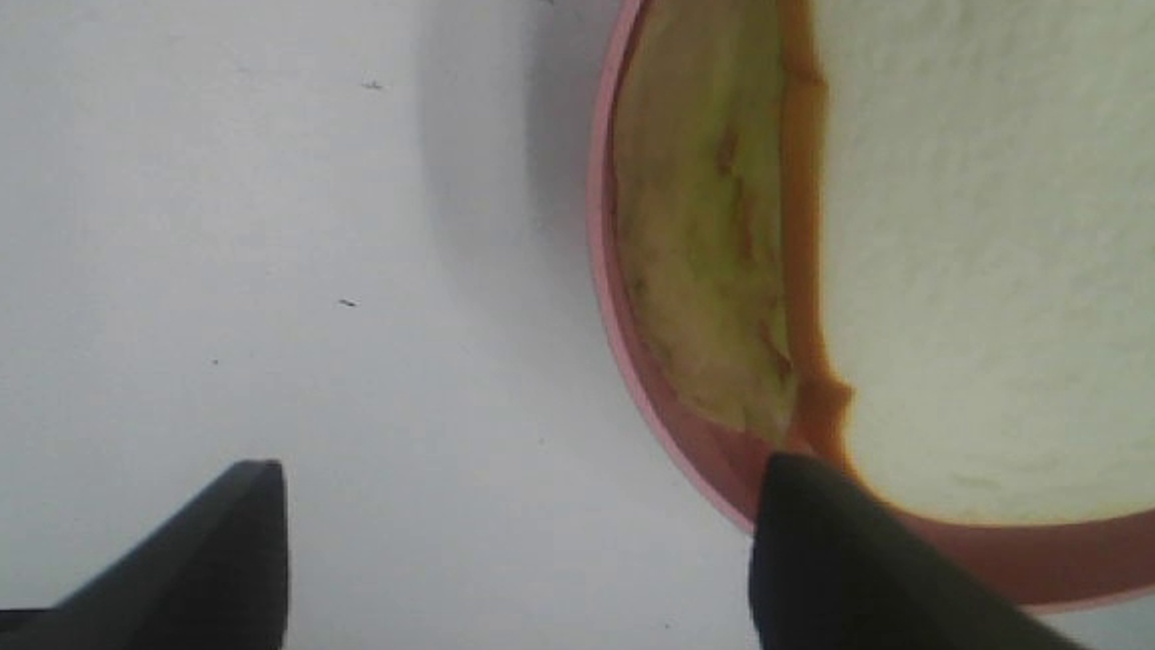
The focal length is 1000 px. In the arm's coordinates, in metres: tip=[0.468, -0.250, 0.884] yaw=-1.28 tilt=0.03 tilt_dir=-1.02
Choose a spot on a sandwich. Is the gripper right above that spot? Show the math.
Sandwich: pixel (982, 171)
Spot straight below the gripper: (494, 214)
Gap right in the picture ≈ 0.090 m
Gap up in the picture ≈ 0.024 m
Picture right, in the arm's axes = (cos(yaw), sin(yaw)) = (cos(-1.28), sin(-1.28)) = (0.287, -0.958)
Picture up, in the arm's axes = (-sin(yaw), cos(yaw)) = (0.958, 0.287)
Move = gap right * picture right + gap up * picture up = 0.090 * (0.287, -0.958) + 0.024 * (0.958, 0.287) = (0.049, -0.079) m
New position = tip + move = (0.468, -0.250) + (0.049, -0.079) = (0.517, -0.329) m
Length of the move = sqrt(0.049^2 + (-0.079)^2) = 0.093 m
Lined up (within 0.02 m)? 0.093 >= 0.02, so no
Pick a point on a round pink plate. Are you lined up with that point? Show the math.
Round pink plate: pixel (606, 253)
Spot straight below the gripper: (494, 214)
Gap right in the picture ≈ 0.023 m
Gap up in the picture ≈ -0.001 m
Picture right, in the arm's axes = (cos(yaw), sin(yaw)) = (cos(-1.28), sin(-1.28)) = (0.287, -0.958)
Picture up, in the arm's axes = (-sin(yaw), cos(yaw)) = (0.958, 0.287)
Move = gap right * picture right + gap up * picture up = 0.023 * (0.287, -0.958) + (-0.001) * (0.958, 0.287) = (0.006, -0.022) m
New position = tip + move = (0.468, -0.250) + (0.006, -0.022) = (0.474, -0.272) m
Length of the move = sqrt(0.006^2 + (-0.022)^2) = 0.023 m
Lined up (within 0.02 m)? 0.023 >= 0.02, so no
